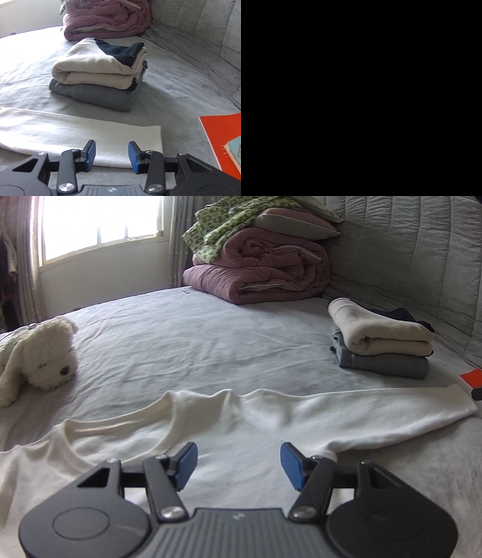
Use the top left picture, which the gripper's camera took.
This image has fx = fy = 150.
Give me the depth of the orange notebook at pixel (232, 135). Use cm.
I'd say 24.3 cm.
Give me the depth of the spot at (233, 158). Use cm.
I'd say 19.7 cm.
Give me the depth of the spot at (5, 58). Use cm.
I'd say 56.0 cm.
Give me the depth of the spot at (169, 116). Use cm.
I'd say 29.4 cm.
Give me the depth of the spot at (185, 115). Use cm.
I'd say 29.7 cm.
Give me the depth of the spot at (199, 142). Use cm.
I'd say 24.0 cm.
